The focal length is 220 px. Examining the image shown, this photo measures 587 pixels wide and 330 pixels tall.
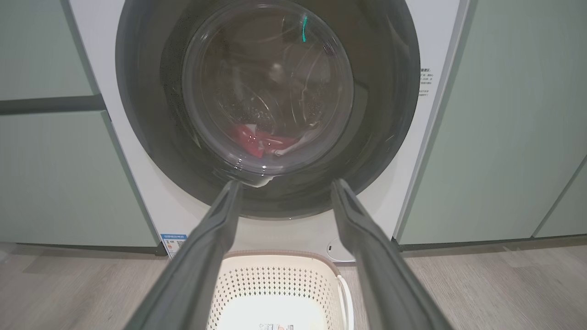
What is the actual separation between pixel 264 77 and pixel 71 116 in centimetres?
39.7

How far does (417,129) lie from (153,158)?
515 millimetres

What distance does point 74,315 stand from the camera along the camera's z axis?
21.74 inches

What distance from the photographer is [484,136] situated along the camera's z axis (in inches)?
18.42

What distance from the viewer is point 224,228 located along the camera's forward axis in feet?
0.268

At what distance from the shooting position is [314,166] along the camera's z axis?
47.9 cm

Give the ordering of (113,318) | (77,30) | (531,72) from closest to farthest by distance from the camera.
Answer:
1. (77,30)
2. (531,72)
3. (113,318)

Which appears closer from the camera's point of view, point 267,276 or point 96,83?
point 96,83

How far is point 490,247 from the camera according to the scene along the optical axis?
74.2cm

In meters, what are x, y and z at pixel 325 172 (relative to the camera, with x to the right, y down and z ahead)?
(0.066, -0.004, 0.465)

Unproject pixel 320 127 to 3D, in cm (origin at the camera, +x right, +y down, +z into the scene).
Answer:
(5.8, -9.9, 48.3)

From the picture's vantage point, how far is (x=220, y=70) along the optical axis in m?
0.418

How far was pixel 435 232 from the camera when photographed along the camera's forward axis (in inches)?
24.18

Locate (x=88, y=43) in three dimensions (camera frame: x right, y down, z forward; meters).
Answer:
(-0.341, -0.216, 0.356)

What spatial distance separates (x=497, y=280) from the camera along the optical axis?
2.084ft

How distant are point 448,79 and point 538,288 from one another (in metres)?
0.690

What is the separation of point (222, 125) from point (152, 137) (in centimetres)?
14.8

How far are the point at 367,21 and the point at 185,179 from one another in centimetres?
42.3

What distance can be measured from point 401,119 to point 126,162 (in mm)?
564

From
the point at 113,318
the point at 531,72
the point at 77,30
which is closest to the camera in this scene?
the point at 77,30

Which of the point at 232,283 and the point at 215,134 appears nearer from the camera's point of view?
the point at 215,134

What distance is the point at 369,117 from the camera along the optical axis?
39.9 cm

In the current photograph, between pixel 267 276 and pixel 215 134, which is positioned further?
pixel 267 276
